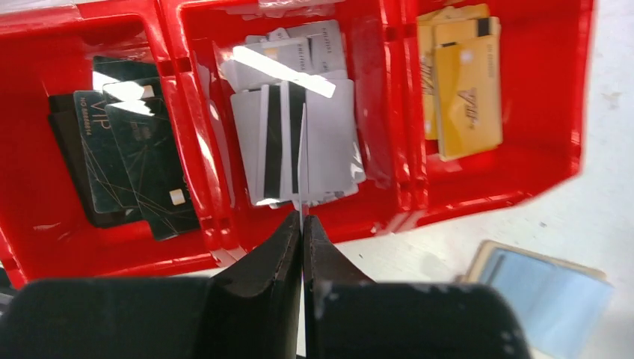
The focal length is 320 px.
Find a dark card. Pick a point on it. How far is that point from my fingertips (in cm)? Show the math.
Where the fingertips would meet: at (304, 220), depth ≈ 14.9 cm
Dark card: at (139, 117), depth ≈ 22.2 cm
Forward = object depth - fingertip depth = 22.2 - 14.9 = 7.3 cm
Right of the fingertips ≈ -11.7 cm
Down from the fingertips ≈ -6.2 cm
Straight-line distance = √(forward² + right² + down²) = √(7.3² + (-11.7)² + (-6.2)²) = 15.1 cm
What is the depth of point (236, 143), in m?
0.25
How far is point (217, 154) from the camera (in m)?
0.18
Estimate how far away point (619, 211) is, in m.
0.33
